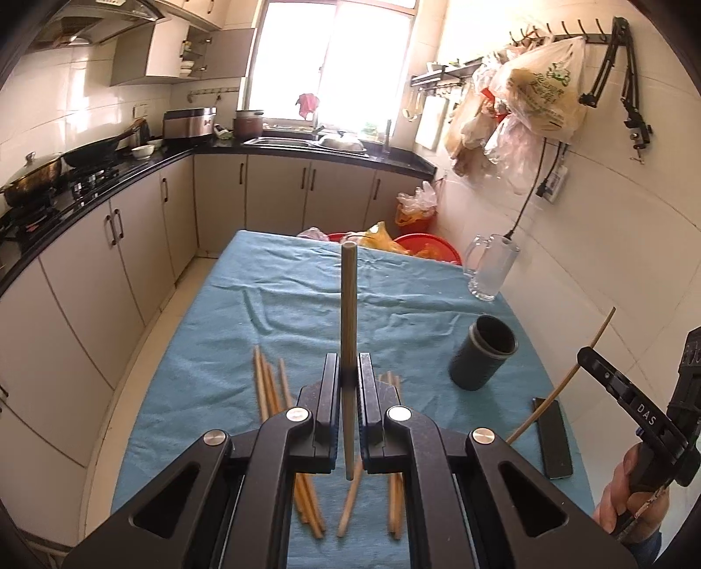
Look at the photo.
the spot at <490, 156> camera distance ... 68.6 cm.
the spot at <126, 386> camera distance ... 85.8 cm.
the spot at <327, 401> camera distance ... 8.9 cm.
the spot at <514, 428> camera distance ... 33.5 cm.
